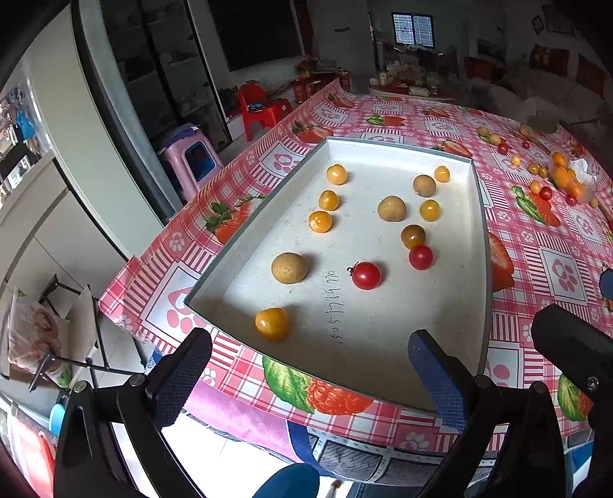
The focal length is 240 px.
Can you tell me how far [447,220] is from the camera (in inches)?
8.53

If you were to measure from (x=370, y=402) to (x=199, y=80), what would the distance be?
7.069 ft

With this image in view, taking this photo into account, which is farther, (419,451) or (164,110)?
(164,110)

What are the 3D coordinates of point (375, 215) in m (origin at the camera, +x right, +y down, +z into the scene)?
(0.069, -0.048, 0.234)

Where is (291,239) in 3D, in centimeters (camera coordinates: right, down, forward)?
(-1.7, -2.3, 23.2)

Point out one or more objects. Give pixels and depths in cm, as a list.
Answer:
- pink stool [191, 153]: 117.2 cm
- red chair [252, 94]: 169.7 cm
- orange fruit [272, 324]: 15.5 cm
- shallow white tray [438, 156]: 25.3 cm

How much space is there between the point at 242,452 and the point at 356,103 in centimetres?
104.1

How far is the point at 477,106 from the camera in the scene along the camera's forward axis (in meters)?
2.038

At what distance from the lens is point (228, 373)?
0.520 ft

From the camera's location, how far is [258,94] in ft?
5.681

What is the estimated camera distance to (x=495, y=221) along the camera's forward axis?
0.209 meters

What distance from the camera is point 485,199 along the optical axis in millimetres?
235

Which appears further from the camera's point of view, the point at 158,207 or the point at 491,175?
the point at 158,207

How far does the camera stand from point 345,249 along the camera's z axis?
8.35 inches

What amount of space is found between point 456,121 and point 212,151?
4.484ft

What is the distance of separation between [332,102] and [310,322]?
568 mm

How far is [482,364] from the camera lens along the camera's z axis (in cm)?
10.3

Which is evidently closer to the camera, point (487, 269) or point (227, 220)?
point (487, 269)
